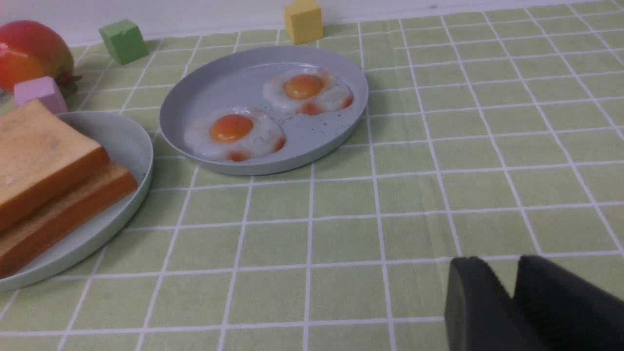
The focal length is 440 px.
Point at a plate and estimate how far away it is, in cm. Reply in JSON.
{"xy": [224, 84], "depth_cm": 44.7}
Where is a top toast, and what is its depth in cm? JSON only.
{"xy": [50, 156], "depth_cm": 31.9}
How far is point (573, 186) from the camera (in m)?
0.308
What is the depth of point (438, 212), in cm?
30.3
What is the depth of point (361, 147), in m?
0.361
